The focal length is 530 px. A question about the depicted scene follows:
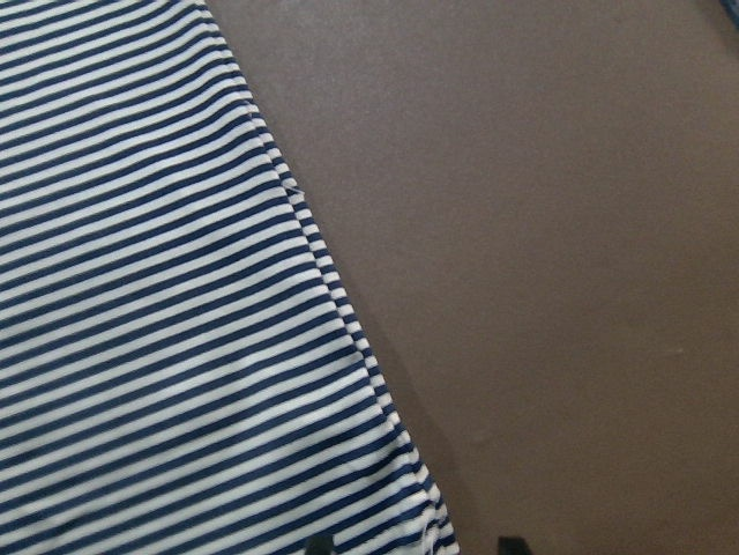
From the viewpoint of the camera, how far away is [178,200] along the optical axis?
0.189 meters

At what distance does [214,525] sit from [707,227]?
0.198 metres

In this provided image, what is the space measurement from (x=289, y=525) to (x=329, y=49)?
0.557 ft

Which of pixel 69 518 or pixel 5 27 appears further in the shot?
pixel 5 27

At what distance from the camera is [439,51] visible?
20.6cm

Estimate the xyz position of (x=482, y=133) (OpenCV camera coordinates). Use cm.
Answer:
(4.2, -5.3, 20.0)

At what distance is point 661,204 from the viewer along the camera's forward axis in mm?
195

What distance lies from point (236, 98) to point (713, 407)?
19.8cm

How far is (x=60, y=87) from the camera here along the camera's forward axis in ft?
0.651

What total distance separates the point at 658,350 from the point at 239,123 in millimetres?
167

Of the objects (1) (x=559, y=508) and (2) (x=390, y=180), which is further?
(2) (x=390, y=180)

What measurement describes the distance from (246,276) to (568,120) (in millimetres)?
133

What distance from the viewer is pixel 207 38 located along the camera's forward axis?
200 mm

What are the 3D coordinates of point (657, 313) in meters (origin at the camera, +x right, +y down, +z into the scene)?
(0.100, 0.013, 0.187)

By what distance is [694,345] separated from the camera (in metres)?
0.185

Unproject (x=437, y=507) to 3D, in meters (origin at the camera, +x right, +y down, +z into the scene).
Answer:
(0.021, 0.074, 0.170)

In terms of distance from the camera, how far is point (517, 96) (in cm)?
20.3

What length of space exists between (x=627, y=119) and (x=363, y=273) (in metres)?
0.117

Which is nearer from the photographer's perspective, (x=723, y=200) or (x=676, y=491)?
(x=676, y=491)

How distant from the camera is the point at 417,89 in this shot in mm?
203

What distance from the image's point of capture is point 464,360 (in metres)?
0.182
